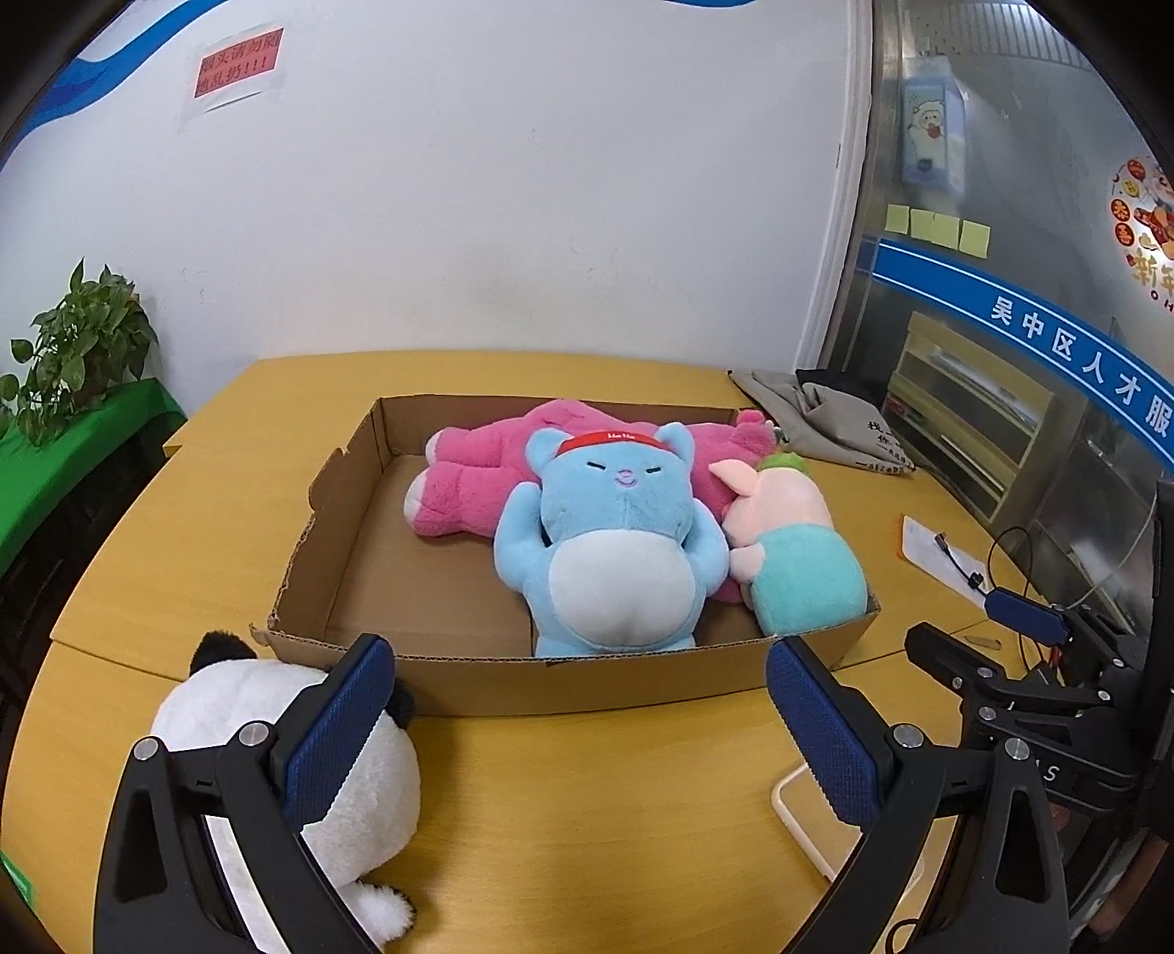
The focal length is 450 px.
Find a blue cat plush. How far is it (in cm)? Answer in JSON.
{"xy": [625, 574], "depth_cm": 28.5}
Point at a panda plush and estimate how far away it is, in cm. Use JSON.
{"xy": [230, 687], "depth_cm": 16.1}
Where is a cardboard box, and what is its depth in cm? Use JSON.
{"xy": [462, 634], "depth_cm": 34.0}
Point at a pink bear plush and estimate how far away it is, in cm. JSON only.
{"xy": [467, 481], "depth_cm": 40.6}
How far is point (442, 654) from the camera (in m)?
0.322
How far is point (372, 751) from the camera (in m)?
0.177
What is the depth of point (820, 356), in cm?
101.7
